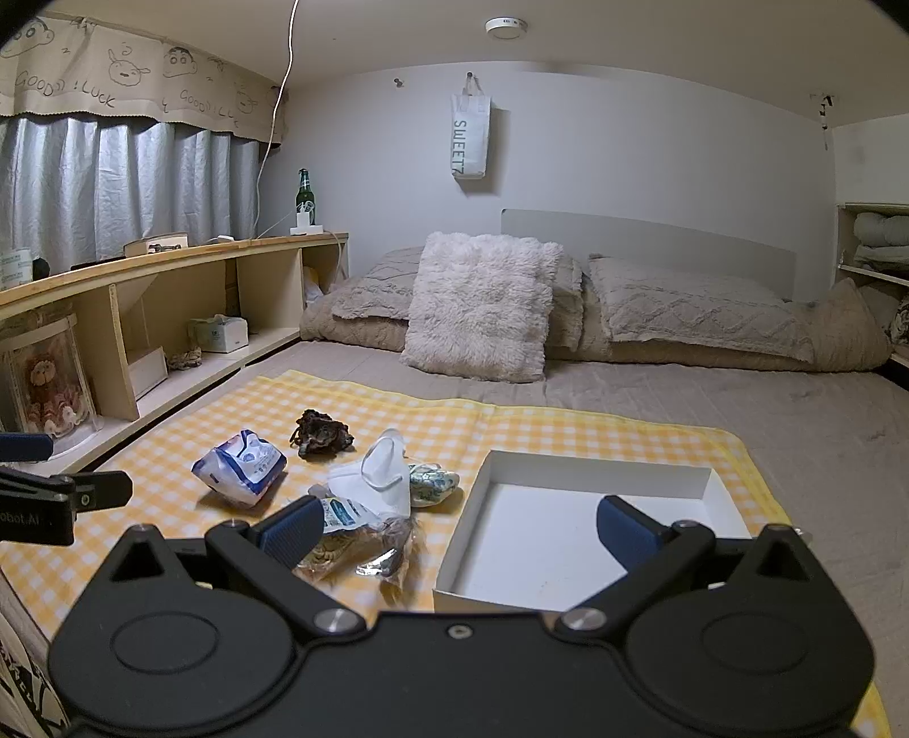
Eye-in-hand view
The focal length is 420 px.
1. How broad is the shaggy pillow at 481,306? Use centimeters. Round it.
Around 34 centimeters.
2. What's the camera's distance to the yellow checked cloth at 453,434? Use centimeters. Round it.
Around 72 centimeters.
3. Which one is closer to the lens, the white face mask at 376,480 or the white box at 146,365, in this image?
The white face mask.
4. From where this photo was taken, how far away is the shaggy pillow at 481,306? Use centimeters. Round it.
Around 96 centimeters.
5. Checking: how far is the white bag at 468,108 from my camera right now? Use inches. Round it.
Around 45 inches.
